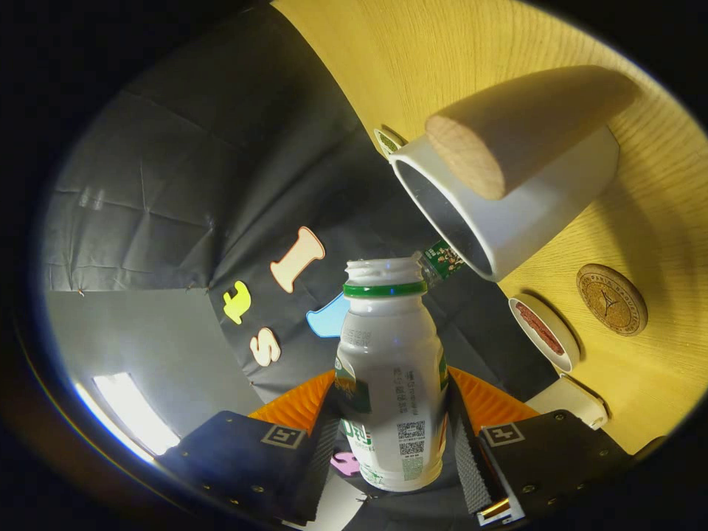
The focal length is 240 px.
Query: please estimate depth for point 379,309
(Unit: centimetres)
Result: Point 379,309 sits about 9.7 cm away.
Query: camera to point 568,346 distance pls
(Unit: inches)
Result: Its depth is about 7.5 in.
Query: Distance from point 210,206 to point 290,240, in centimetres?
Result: It's about 42.3 cm.
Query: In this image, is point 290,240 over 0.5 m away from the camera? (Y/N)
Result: Y
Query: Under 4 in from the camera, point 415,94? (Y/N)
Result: N
